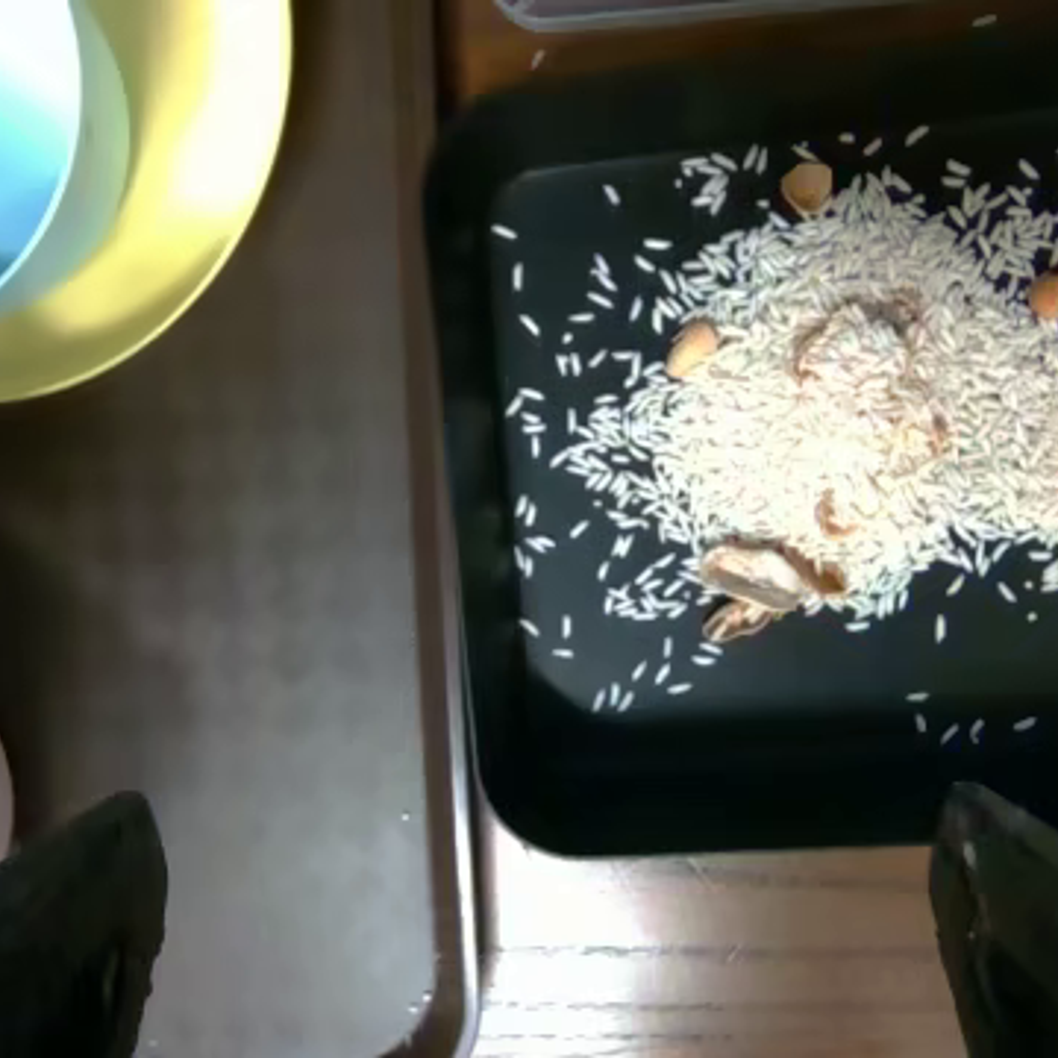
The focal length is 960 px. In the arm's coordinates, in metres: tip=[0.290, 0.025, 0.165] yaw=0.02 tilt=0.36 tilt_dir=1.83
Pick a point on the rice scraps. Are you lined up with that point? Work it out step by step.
Rice scraps: at (950, 412)
Where the gripper would land: (588, 599)
Error right in the picture ≈ 0.095 m
Error up in the picture ≈ 0.051 m
Picture right, in the arm's axes = (cos(yaw), sin(yaw)) = (cos(0.02), sin(0.02)) = (1.000, 0.020)
Picture up, in the arm's axes = (-sin(yaw), cos(yaw)) = (-0.020, 1.000)
Move = error right * picture right + error up * picture up = 0.095 * (1.000, 0.020) + 0.051 * (-0.020, 1.000) = (0.094, 0.053) m
New position = tip + move = (0.290, 0.025) + (0.094, 0.053) = (0.384, 0.078) m
Length of the move = sqrt(0.094^2 + 0.053^2) = 0.108 m
Lined up (within 0.02 m)? 0.108 >= 0.02, so no
